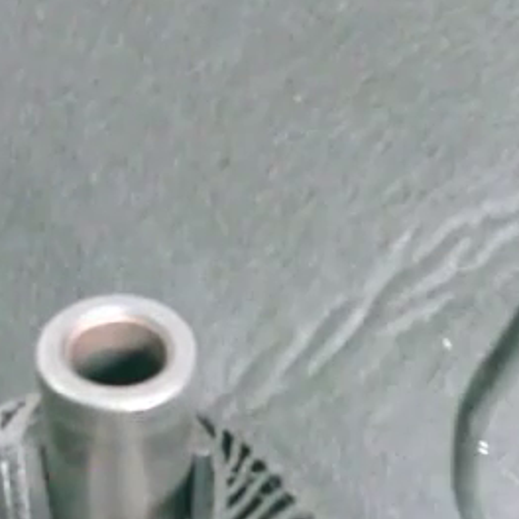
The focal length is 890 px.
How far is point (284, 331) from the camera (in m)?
0.218
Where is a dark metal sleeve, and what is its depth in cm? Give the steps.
Location: (115, 362)
Opposite edges: (44, 439), (191, 439)
Span in the image = 191 - 44 = 147 px
Real span ~ 1.8 cm
Distance = focal length * real span / span in the image = 890 * 1.8 / 147 = 10.9 cm
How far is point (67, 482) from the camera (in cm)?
11.5
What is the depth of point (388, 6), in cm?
22.1
